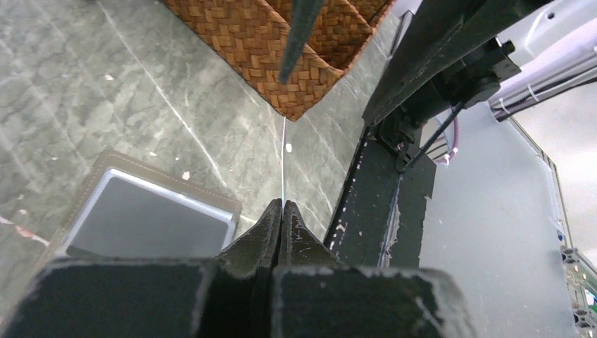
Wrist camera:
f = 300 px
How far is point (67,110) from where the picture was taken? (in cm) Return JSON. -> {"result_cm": 20.6}
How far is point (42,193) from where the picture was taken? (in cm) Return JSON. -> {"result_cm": 18.2}
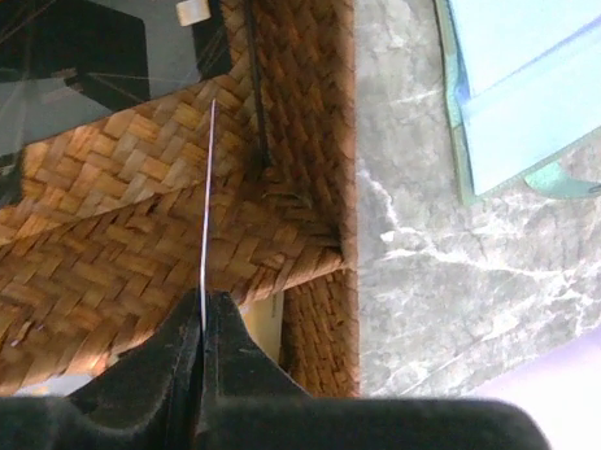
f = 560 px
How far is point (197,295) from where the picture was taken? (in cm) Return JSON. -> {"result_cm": 13.2}
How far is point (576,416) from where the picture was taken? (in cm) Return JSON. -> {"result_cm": 49.4}
